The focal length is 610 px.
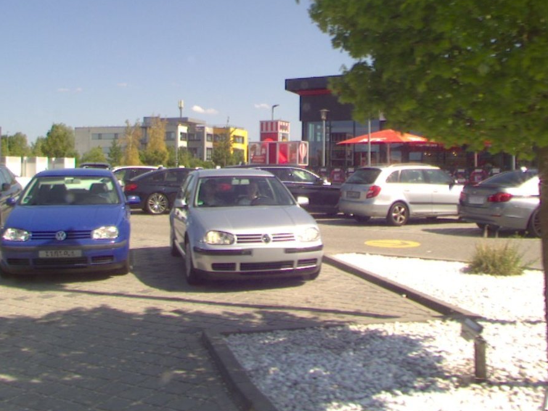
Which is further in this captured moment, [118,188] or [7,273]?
[118,188]

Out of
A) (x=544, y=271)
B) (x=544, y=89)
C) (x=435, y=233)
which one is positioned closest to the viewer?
(x=544, y=89)

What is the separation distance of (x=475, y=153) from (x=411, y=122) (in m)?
0.42

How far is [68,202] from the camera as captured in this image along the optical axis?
990cm

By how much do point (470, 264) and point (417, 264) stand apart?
76cm

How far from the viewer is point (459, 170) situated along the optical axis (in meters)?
27.8

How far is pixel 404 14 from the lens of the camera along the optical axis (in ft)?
9.49

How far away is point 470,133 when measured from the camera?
133 inches

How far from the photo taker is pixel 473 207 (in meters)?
13.4

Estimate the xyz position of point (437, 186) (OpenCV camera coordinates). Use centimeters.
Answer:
(417, -48, 1563)

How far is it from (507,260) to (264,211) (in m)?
3.24

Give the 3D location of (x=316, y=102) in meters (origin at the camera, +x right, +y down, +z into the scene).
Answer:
(2.71, -6.37, 38.46)

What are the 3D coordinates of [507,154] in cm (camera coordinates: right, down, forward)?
(133, -29, 350)

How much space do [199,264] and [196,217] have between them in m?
0.67

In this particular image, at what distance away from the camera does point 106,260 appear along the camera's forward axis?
25.6 ft

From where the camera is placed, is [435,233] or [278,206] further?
[435,233]

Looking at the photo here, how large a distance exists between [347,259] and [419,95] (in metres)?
6.31

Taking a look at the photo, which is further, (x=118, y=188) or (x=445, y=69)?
(x=118, y=188)

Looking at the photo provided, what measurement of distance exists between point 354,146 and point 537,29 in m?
34.6

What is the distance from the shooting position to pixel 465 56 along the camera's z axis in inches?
125

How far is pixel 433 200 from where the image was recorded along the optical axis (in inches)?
610

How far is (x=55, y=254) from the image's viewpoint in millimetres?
7539

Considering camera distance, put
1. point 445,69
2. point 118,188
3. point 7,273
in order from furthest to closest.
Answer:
point 118,188, point 7,273, point 445,69
